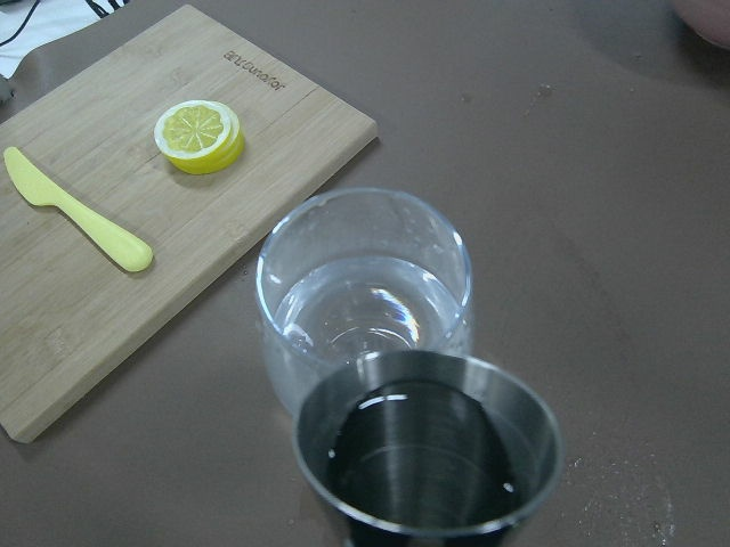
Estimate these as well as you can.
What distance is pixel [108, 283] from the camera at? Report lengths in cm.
Roughly 36.0 cm.
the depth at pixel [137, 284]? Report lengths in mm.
Roughly 359 mm.
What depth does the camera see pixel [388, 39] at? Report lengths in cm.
Roughly 49.2 cm.
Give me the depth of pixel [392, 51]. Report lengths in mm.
Roughly 484 mm.
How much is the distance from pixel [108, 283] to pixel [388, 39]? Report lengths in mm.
Roughly 326 mm.
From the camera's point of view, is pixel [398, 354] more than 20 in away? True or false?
False.
